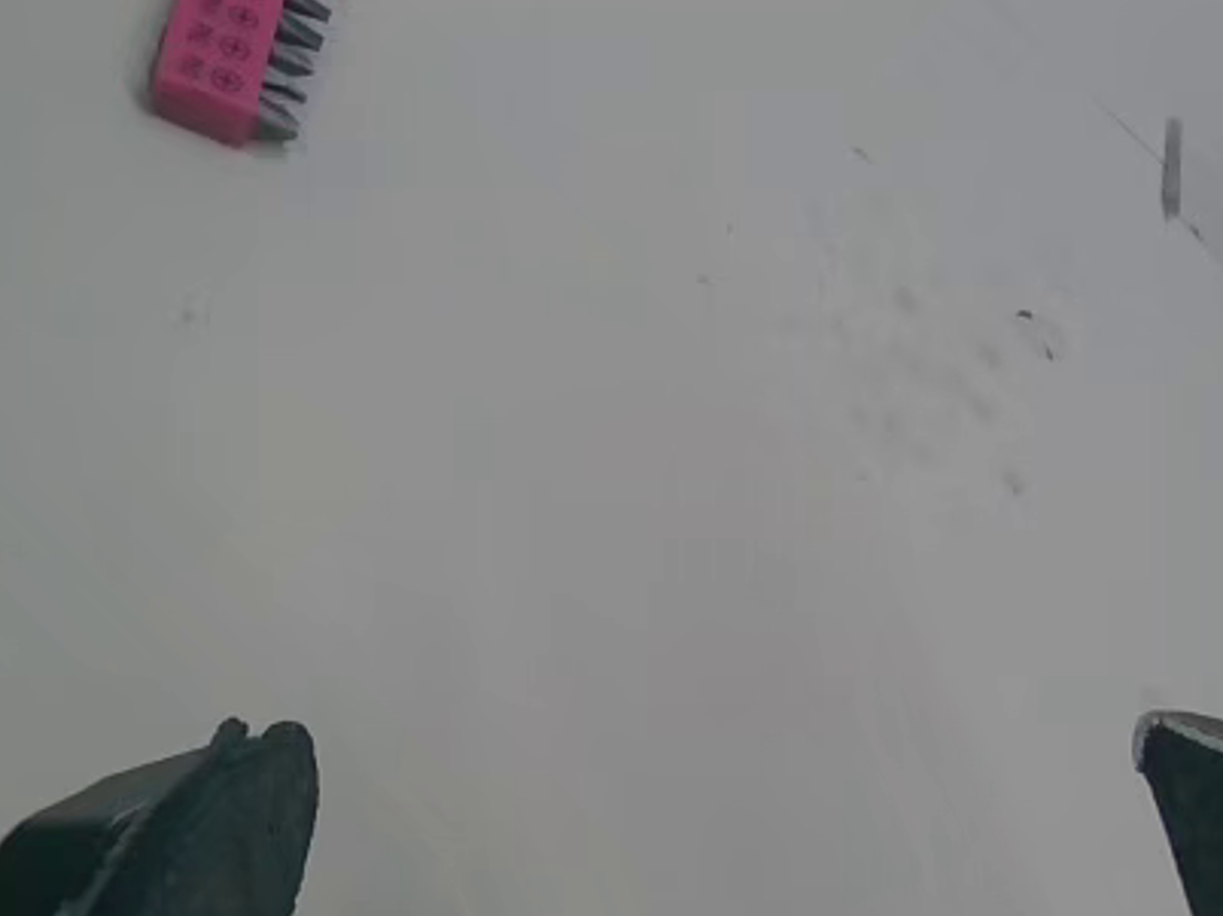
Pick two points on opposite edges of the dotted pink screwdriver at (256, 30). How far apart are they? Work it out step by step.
Physical size: about 2.4 cm
Edge pixels: (177, 3), (318, 51)
Size in pixels = sqrt((318 - 177)^2 + (51 - 3)^2) = 149 px
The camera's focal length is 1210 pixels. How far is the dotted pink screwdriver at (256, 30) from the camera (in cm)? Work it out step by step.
Distance = focal length * physical size / size in pixels = 1210 * 2.4 / 149 = 19.5 cm
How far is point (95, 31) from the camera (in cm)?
19.4
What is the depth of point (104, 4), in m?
0.196
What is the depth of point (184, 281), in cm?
18.5
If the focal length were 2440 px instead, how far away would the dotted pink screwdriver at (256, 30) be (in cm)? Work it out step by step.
Distance = focal length * physical size / size in pixels = 2440 * 2.4 / 149 = 39.3 cm
